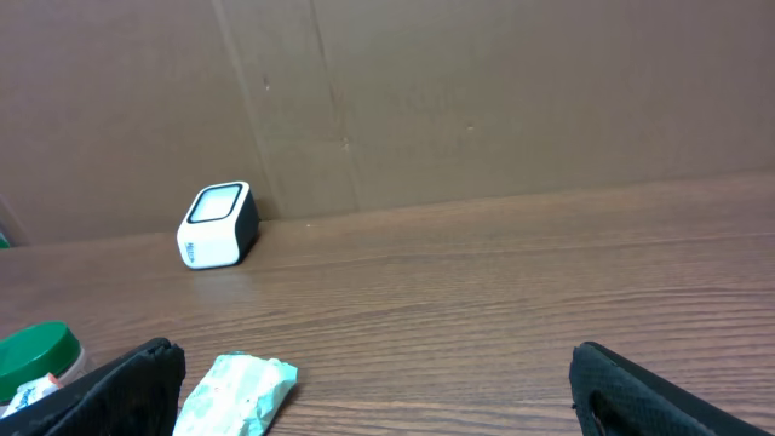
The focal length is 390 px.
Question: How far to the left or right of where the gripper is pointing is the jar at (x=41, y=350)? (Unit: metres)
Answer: left: 0.271 m

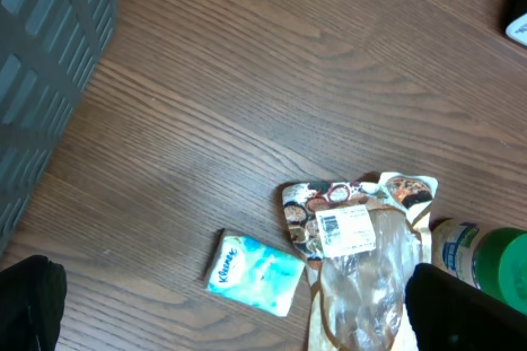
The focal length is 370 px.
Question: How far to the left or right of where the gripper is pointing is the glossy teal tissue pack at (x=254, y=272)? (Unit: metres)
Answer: right: 0.020 m

